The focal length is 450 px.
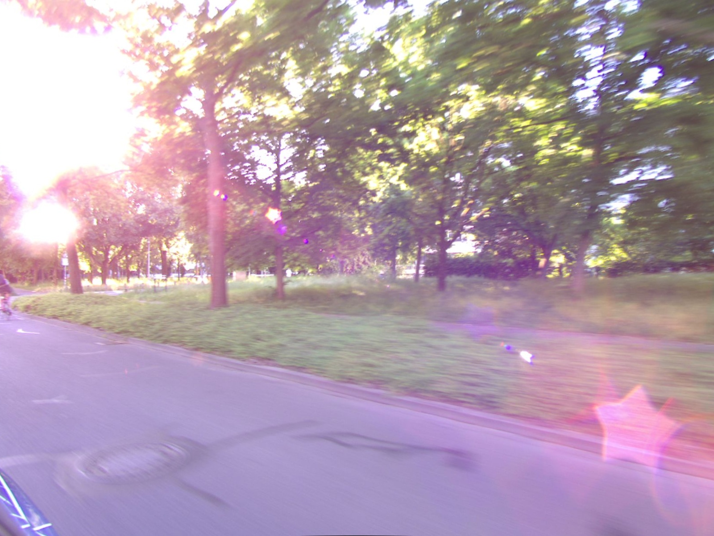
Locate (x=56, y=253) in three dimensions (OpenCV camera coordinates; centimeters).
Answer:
(-2882, -139, 4285)

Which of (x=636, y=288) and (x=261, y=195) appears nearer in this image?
(x=636, y=288)

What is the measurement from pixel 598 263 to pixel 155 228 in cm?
3664

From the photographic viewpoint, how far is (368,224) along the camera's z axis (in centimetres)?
2339

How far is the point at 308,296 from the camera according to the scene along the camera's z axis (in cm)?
1967

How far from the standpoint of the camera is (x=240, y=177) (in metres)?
16.1

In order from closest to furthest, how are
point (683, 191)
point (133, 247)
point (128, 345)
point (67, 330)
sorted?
point (683, 191)
point (128, 345)
point (67, 330)
point (133, 247)

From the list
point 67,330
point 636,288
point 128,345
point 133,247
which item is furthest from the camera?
point 133,247

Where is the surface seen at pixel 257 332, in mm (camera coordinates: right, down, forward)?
(-1873, 1167, 8380)

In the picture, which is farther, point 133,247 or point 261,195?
point 133,247

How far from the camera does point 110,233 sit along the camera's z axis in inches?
1410

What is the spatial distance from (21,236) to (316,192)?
29475 mm

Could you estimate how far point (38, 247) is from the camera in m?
39.1

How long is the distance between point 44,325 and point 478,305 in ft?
47.1

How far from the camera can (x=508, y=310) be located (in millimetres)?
11745

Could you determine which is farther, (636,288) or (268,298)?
(268,298)

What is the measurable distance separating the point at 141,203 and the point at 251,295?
2395 centimetres

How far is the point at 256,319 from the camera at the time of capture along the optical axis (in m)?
9.48

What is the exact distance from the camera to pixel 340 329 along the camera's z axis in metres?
7.56

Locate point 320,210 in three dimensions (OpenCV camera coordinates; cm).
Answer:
(-145, -225, 1781)

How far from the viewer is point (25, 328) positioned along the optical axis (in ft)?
45.8

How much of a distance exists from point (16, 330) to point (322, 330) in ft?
36.5

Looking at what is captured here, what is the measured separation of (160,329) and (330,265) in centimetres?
1347
